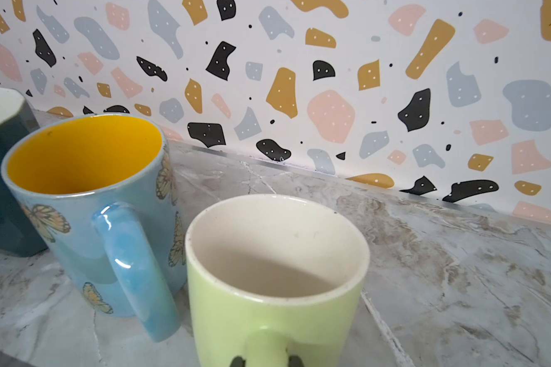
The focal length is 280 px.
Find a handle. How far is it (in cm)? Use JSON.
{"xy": [132, 259], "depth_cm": 13.1}
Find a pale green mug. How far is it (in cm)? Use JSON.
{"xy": [293, 235], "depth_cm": 15.8}
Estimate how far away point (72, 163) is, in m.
0.187
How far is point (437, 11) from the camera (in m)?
0.255
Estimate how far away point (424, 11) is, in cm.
25.7
